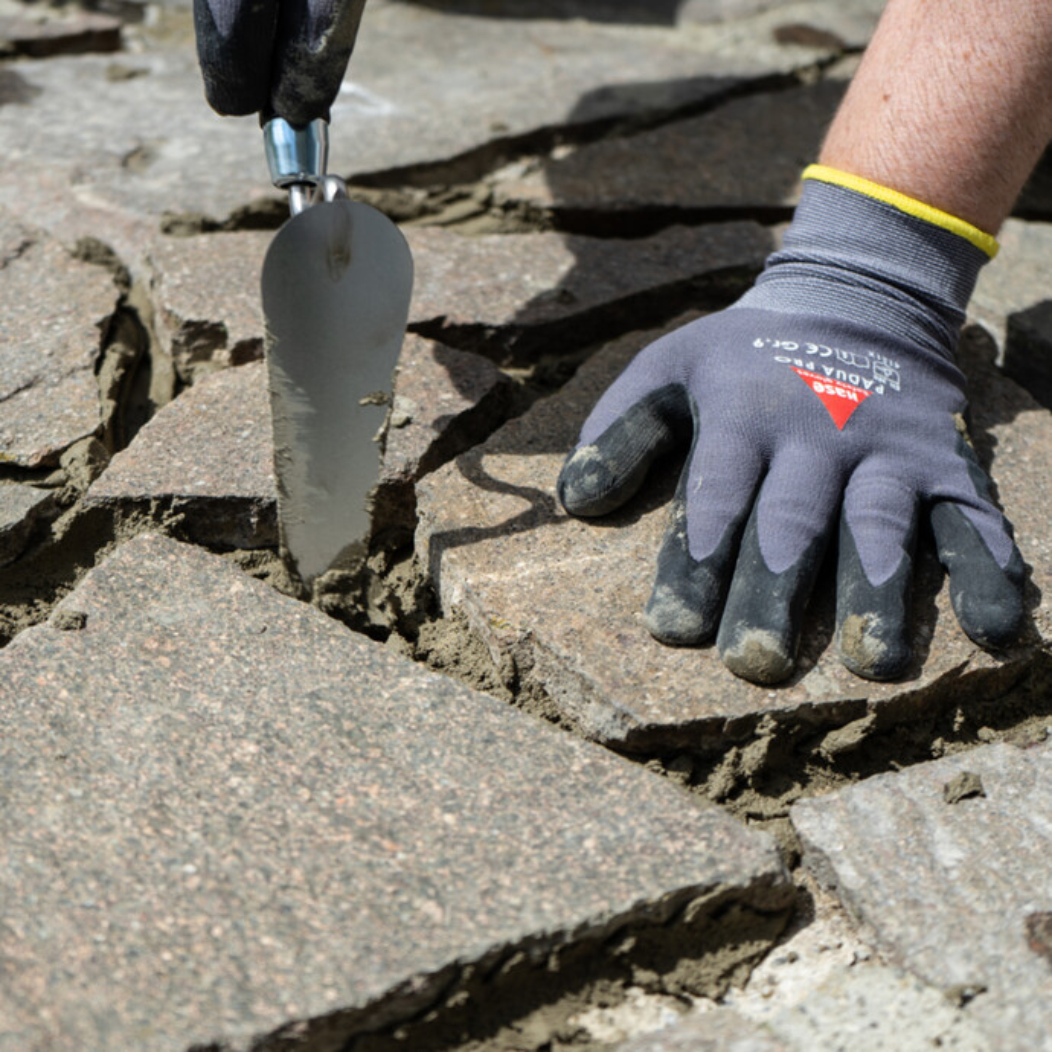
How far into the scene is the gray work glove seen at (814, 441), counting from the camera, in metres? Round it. Estimated at 0.77 m.
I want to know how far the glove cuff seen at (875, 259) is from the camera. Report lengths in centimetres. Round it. It's roughly 82 cm from the lens.
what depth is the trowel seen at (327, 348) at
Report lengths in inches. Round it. The camera is 29 in from the trowel seen at (327, 348).
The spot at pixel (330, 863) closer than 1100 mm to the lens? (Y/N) Y.
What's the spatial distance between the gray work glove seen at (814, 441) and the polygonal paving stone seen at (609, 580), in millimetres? Just about 105 mm.
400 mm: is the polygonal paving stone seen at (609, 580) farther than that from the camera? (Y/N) Y.
